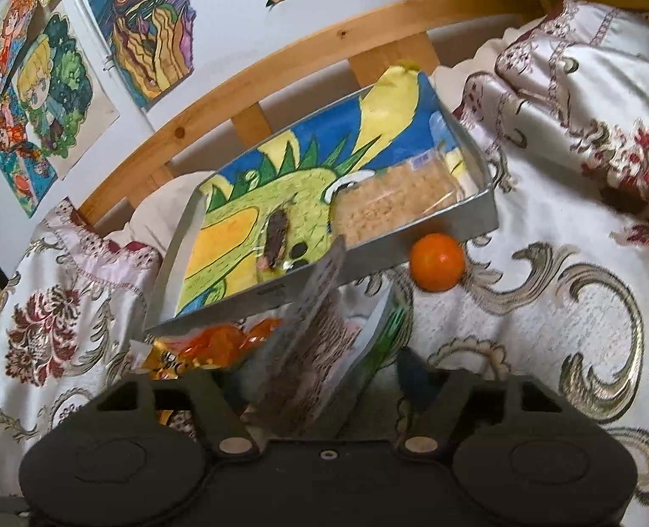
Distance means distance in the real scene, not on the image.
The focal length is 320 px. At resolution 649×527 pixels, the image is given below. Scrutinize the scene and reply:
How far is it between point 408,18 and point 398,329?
0.399 m

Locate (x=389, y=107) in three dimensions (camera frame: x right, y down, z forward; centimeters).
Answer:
(7.5, -18.3, 33.3)

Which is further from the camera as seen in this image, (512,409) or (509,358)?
(509,358)

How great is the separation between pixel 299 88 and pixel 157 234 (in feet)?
0.996

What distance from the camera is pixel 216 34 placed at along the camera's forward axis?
0.395m

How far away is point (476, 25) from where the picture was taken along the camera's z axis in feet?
1.026

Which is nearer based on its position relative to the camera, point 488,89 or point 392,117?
point 488,89

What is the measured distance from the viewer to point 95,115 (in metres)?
0.463

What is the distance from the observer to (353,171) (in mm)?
310

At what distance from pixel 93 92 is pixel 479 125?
66.4cm

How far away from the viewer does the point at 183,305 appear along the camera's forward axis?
34.4 cm

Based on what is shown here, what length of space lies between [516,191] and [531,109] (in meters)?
0.063

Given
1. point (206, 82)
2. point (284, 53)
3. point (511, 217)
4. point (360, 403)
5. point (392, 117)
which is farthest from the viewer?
point (206, 82)

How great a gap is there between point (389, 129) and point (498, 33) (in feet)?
0.850

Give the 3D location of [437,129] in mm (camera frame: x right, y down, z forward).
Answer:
(100, -122, 254)

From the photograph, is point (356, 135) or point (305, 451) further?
point (356, 135)

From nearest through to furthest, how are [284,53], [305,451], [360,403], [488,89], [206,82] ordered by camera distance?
1. [305,451]
2. [360,403]
3. [488,89]
4. [284,53]
5. [206,82]

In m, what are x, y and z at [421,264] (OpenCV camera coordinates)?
(0.055, 0.001, 0.177)

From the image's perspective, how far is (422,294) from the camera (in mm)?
182

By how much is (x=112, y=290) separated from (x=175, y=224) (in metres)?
0.141

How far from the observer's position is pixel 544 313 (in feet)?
0.369

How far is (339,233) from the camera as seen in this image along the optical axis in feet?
0.795

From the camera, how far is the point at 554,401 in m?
0.060
